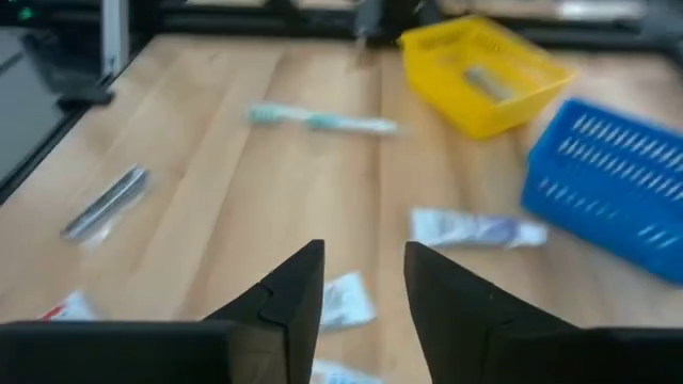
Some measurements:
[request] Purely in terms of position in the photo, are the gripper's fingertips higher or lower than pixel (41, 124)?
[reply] lower
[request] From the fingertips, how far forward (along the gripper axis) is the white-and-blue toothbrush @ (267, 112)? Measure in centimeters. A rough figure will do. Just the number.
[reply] 28
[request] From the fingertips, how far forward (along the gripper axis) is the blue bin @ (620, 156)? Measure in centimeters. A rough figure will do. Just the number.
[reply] 21
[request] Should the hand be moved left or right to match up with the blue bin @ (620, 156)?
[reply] right
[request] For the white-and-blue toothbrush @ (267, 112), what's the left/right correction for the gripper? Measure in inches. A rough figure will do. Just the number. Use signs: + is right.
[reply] -3
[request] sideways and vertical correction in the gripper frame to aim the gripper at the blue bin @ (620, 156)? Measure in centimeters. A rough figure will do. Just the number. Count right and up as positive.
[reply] (24, -2)
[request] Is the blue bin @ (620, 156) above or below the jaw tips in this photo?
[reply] above
